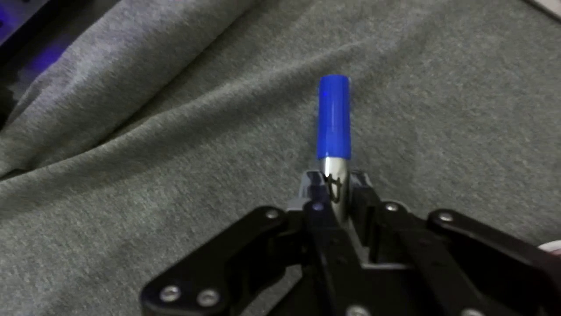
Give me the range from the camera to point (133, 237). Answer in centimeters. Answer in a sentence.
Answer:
Looking through the camera, point (133, 237) is about 19.4 cm away.
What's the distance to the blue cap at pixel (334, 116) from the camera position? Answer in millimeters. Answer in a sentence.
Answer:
The distance from the camera to the blue cap at pixel (334, 116) is 172 mm.
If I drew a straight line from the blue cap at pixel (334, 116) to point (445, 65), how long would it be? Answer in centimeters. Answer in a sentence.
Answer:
The estimated distance from point (445, 65) to the blue cap at pixel (334, 116) is 9.5 cm.
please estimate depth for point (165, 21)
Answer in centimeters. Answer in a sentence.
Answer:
Looking through the camera, point (165, 21) is about 18.8 cm away.
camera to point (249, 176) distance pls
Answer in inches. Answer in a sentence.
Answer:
Looking through the camera, point (249, 176) is about 7.8 in away.
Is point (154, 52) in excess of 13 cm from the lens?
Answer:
yes
